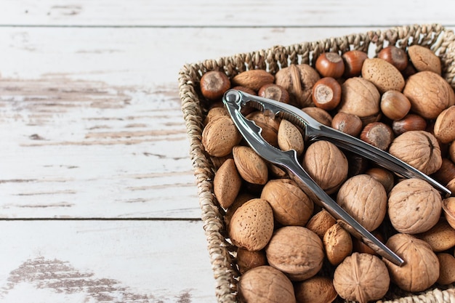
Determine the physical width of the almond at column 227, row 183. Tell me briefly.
About 19 millimeters across.

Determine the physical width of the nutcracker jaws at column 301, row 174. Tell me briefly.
About 46 millimeters across.

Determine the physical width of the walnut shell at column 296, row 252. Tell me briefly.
About 33 millimeters across.

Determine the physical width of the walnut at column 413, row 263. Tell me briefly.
About 40 millimeters across.

